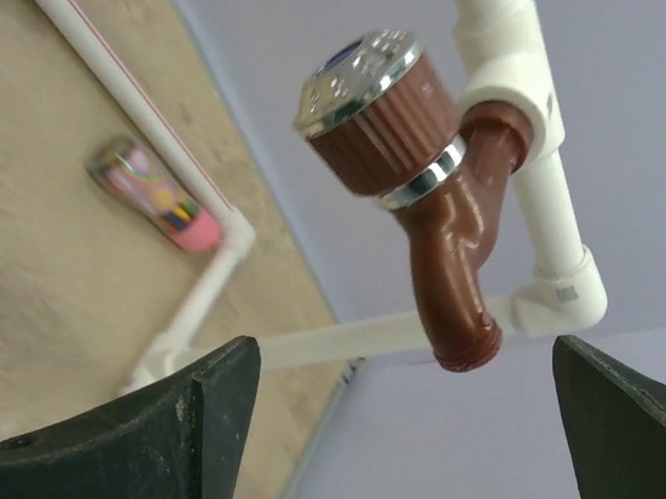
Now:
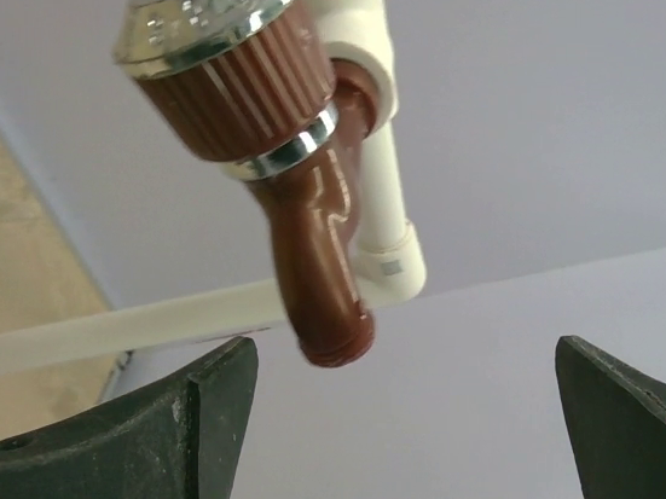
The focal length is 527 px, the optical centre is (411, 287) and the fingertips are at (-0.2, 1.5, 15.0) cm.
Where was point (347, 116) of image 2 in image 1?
[493, 150]
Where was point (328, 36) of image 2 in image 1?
[482, 82]
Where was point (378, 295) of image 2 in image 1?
[556, 322]
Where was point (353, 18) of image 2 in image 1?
[510, 62]
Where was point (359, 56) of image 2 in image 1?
[509, 95]
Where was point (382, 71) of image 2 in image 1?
[532, 106]
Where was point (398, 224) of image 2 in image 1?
[573, 251]
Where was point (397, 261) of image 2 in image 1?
[571, 287]
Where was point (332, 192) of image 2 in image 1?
[464, 217]
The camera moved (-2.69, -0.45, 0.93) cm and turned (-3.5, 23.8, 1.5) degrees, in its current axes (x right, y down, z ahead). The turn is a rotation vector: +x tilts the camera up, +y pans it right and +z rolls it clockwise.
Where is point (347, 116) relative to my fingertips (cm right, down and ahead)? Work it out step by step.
In image 1: (493, 150)
Lens distortion: small
Without the rotation = (493, 150) rotated by (3.5, -23.8, -1.5) degrees = (265, 112)
Shift in x = 265 - 347 = -82 px
Pixels from centre = 265 - 411 = -146 px
Depth = (focal length · move right - pixels from centre · move ahead) / shift = (527 · (-2.69) - (-146) · 0.93) / (-82) = (-1417.63 - (-135.78)) / (-82) = -1281.85 / (-82) = 15.6 cm
Right of the camera = (x - centre x) · depth / focal length = (347 - 411) · 15.6 / 527 = -1.9 cm
Down from the camera = (y - centre y) · depth / focal length = (116 - 287) · 15.6 / 527 = -5.1 cm
Offset = (right, down, depth) - fingertips = (-1.9, -5.1, 15.6) - (-0.2, 1.5, 15.0) = (-1.7, -6.6, 0.6) cm
Between the fingers? no
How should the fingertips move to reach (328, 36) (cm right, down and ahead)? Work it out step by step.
In image 1: (482, 82)
Lens distortion: small
Without the rotation = (482, 82) rotated by (3.5, -23.8, -1.5) degrees = (251, 37)
Shift in x = 251 - 328 = -77 px
Pixels from centre = 251 - 411 = -160 px
Depth = (focal length · move right - pixels from centre · move ahead) / shift = (527 · (-2.69) - (-160) · 0.93) / (-77) = (-1417.63 - (-148.8)) / (-77) = -1268.83 / (-77) = 16.5 cm
Right of the camera = (x - centre x) · depth / focal length = (328 - 411) · 16.5 / 527 = -2.6 cm
Down from the camera = (y - centre y) · depth / focal length = (36 - 287) · 16.5 / 527 = -7.9 cm
Offset = (right, down, depth) - fingertips = (-2.6, -7.9, 16.5) - (-0.2, 1.5, 15.0) = (-2.4, -9.4, 1.5) cm
Between the fingers? no
